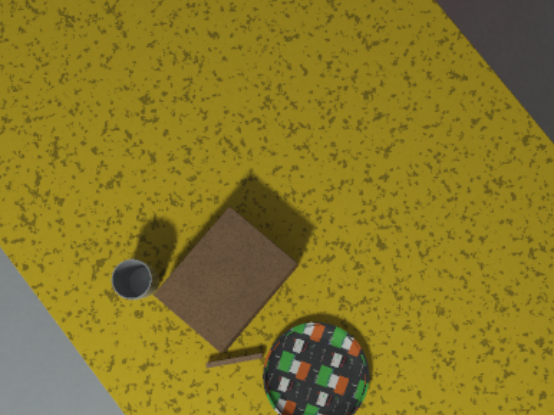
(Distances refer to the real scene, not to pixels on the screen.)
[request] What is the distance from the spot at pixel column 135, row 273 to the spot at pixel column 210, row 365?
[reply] 7.5 inches
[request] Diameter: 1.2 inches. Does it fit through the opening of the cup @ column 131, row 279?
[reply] yes
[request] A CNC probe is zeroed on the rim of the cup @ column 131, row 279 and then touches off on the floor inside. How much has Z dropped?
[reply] 2.8 inches
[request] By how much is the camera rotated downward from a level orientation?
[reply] 80 degrees
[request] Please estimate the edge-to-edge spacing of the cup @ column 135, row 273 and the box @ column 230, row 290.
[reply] 0.3 inches
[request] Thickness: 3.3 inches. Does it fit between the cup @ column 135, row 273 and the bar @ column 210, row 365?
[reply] yes
